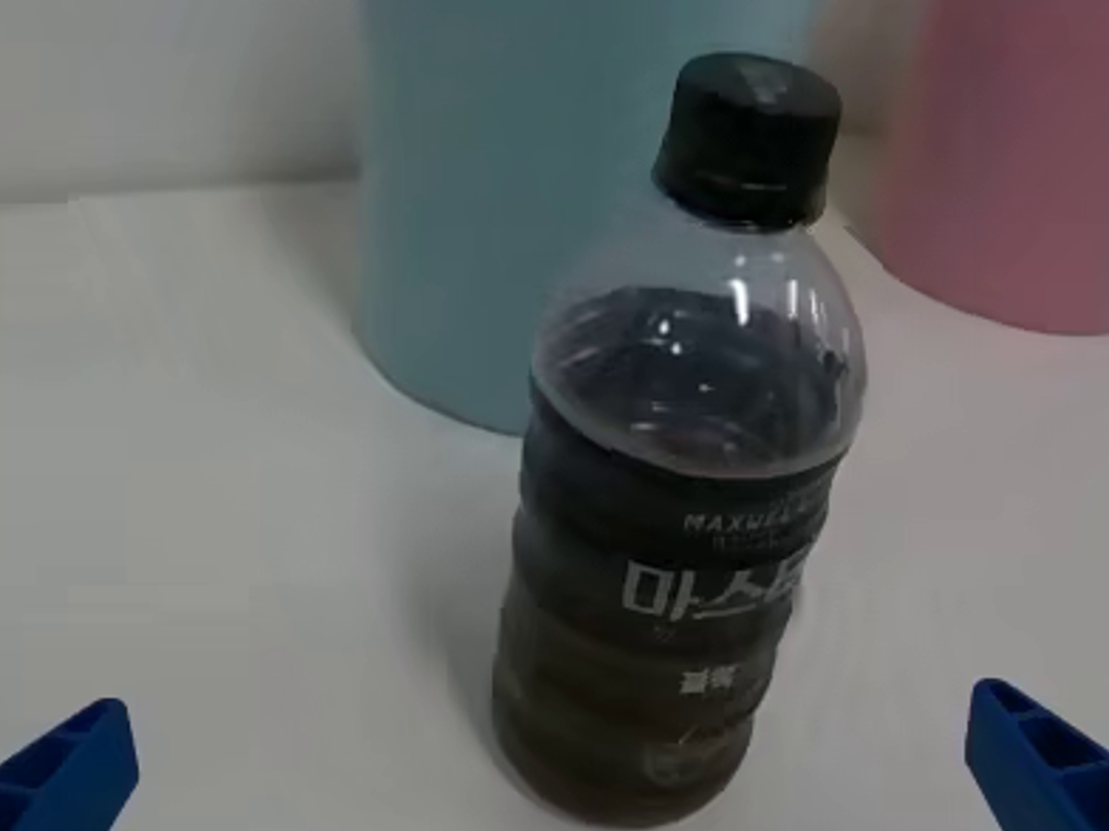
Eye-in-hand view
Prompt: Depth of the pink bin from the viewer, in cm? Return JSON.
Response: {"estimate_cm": 44.3}

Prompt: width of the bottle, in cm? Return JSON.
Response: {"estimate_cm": 6.3}

